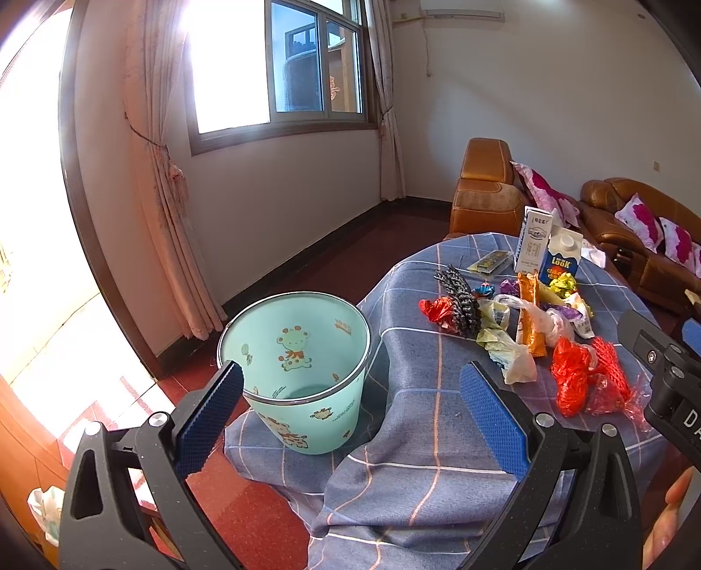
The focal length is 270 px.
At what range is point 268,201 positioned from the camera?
1399 millimetres

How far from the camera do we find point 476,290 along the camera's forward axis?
0.382 m

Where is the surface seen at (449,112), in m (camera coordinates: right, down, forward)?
(0.959, -1.698, 2.096)

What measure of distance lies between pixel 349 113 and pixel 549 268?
2.107 meters

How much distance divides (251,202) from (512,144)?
92.57 inches

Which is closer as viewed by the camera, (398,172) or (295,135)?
(295,135)

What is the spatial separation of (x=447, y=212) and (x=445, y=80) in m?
1.416

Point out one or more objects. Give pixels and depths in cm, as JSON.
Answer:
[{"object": "mint bin", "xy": [298, 350], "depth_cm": 51.1}]

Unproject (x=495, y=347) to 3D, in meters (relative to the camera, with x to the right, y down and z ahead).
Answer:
(0.169, 0.070, 0.279)

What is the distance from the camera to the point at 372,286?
5.268 feet

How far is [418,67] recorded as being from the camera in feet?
6.406

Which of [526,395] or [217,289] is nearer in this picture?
[526,395]

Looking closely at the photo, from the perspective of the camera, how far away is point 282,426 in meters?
0.333

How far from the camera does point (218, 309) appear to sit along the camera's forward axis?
1.098 m

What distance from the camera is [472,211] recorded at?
1153mm

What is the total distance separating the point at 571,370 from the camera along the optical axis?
0.213 meters

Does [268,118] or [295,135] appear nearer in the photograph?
[268,118]

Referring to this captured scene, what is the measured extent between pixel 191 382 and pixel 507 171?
188.6 cm
